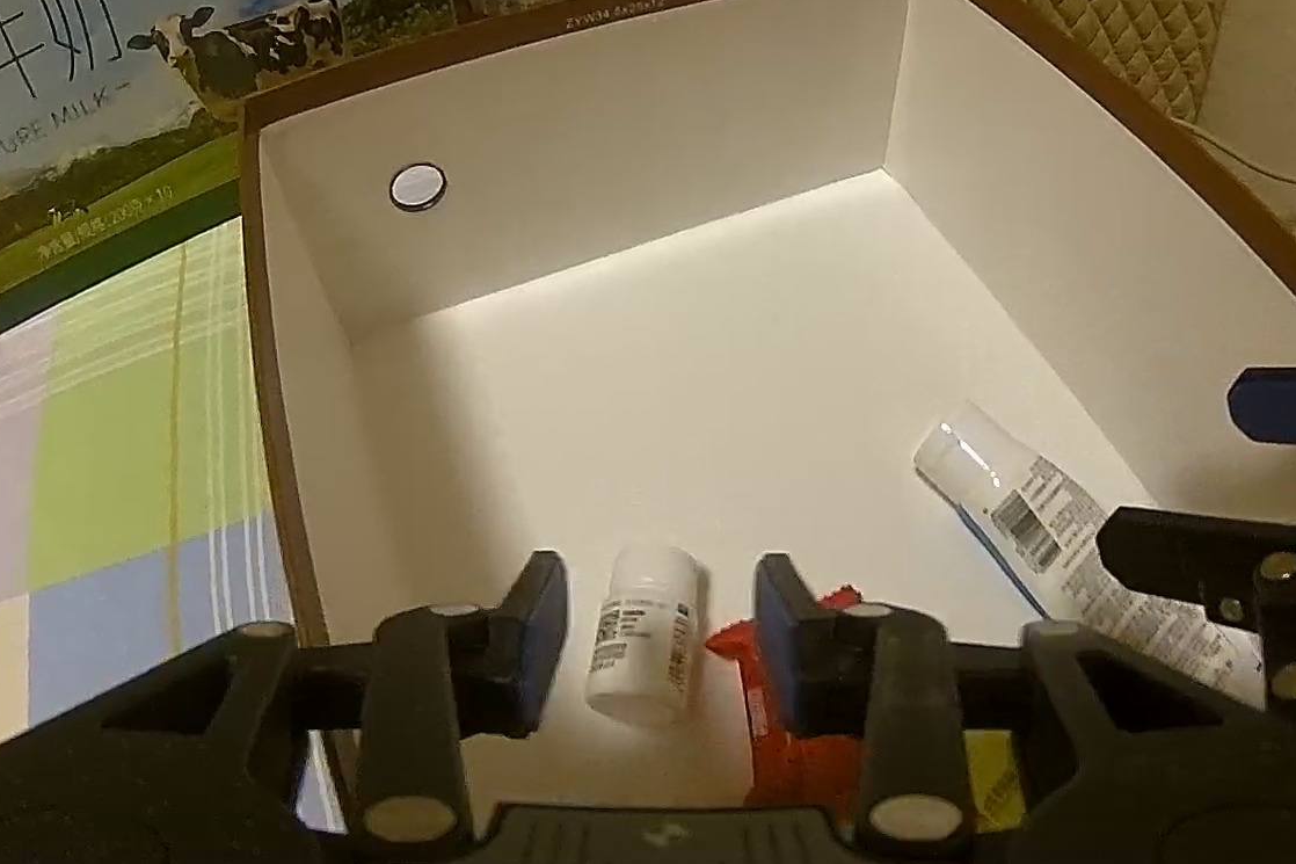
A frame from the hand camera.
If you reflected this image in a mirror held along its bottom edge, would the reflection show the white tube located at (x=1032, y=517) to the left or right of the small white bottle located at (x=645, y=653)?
Right.

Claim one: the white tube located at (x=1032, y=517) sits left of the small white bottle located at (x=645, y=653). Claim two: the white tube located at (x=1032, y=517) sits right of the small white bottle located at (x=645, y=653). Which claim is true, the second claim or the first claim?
The second claim.

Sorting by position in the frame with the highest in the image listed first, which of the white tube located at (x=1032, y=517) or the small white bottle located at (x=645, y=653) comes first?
The white tube.

